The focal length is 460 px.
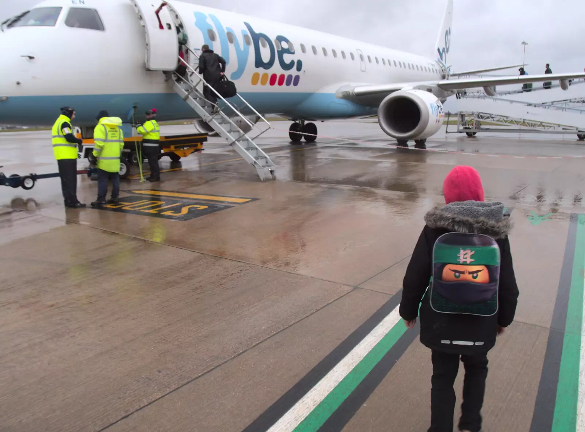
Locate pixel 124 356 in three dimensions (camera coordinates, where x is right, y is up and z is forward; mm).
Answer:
(-1098, -913, 3004)

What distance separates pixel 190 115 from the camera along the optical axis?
36.8 ft

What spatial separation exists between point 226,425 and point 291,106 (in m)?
12.7

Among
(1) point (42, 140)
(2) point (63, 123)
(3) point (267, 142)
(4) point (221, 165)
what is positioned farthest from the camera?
(1) point (42, 140)

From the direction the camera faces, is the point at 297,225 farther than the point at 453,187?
Yes

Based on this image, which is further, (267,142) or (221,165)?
(267,142)

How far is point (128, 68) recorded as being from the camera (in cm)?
908

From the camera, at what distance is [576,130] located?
720 inches

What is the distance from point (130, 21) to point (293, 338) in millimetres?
8271

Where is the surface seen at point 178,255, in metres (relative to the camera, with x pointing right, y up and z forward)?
(-1.23, -0.43, 4.97)

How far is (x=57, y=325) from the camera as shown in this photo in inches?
135

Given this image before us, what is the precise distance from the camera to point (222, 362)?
292 cm

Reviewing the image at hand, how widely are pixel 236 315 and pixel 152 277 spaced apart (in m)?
1.22

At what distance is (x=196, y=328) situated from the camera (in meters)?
3.38

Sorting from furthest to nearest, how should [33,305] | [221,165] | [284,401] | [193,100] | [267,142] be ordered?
[267,142] > [221,165] > [193,100] > [33,305] > [284,401]

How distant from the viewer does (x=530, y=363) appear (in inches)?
112

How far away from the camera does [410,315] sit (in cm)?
226

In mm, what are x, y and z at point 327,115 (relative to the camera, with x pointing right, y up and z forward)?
(1183, 3405, 15602)

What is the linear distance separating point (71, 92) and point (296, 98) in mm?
7142

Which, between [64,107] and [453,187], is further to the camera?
[64,107]

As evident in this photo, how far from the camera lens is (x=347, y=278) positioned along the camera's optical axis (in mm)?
4262

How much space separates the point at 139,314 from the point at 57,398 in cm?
106

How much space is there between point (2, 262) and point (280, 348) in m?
3.45
